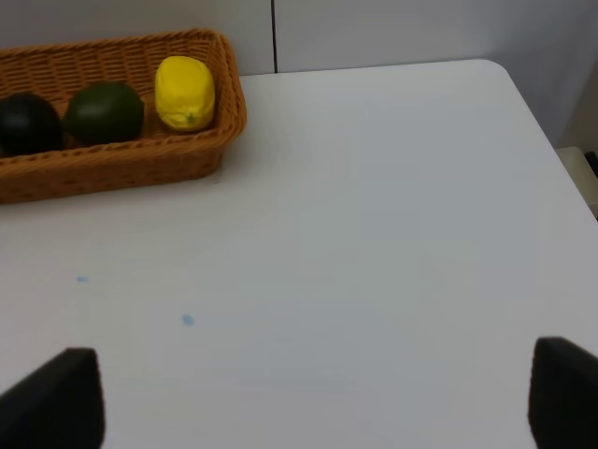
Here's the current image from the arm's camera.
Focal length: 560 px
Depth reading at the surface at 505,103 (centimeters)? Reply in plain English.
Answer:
The camera sees the surface at 505,103 at a depth of 63.2 centimetres.
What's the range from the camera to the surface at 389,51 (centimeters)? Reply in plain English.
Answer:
The range from the camera to the surface at 389,51 is 67.3 centimetres.
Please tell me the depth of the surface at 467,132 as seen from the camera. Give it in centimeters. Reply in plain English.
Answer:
The surface at 467,132 appears at a camera distance of 59.9 centimetres.
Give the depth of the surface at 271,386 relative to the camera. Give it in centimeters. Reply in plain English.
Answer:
Relative to the camera, the surface at 271,386 sits at a depth of 40.7 centimetres.
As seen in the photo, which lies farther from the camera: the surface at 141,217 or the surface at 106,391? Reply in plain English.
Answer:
Given the surface at 141,217 and the surface at 106,391, the farther one from the lens is the surface at 141,217.
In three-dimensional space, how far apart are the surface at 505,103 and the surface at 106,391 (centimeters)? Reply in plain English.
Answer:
As the crow flies, the surface at 505,103 to the surface at 106,391 is 50.1 centimetres.
